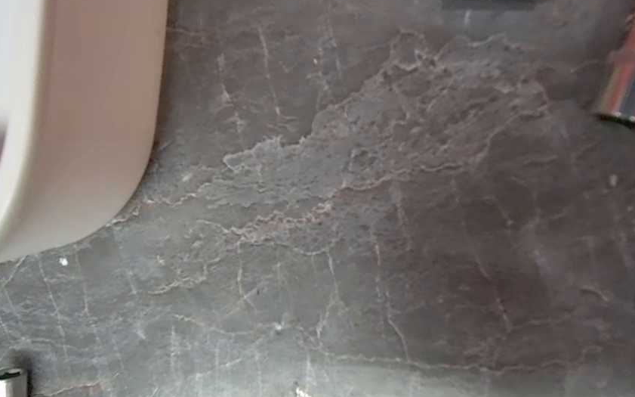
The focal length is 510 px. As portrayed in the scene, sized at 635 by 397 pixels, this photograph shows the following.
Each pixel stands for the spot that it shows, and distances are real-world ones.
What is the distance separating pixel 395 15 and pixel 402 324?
85 mm

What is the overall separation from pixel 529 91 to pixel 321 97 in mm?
60

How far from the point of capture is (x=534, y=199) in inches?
5.49

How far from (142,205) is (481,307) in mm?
113

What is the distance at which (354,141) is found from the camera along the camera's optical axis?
15.3 centimetres

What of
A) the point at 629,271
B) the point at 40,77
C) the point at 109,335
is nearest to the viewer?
the point at 40,77

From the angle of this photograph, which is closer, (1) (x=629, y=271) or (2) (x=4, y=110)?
(1) (x=629, y=271)

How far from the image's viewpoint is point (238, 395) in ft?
0.542

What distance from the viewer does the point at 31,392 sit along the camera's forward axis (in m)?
0.188

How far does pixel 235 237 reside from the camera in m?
0.165

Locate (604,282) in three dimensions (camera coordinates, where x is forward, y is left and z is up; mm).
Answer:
(134, -78, -21)

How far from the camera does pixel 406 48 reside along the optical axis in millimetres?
149

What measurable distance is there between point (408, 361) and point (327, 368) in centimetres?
2.6

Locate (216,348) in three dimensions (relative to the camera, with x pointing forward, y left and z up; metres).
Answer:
(0.167, 0.033, -0.046)

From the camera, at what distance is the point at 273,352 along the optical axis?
0.161m

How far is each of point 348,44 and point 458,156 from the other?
0.045 meters

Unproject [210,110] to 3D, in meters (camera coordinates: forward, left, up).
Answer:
(0.166, 0.034, 0.026)

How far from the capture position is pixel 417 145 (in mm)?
148

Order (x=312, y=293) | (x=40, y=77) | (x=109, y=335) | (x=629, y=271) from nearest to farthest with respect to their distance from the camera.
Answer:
1. (x=40, y=77)
2. (x=629, y=271)
3. (x=312, y=293)
4. (x=109, y=335)

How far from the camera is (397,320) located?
0.494 feet

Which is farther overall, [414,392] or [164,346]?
[164,346]

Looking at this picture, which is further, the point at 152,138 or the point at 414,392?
the point at 152,138

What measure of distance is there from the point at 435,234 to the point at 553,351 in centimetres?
4.4
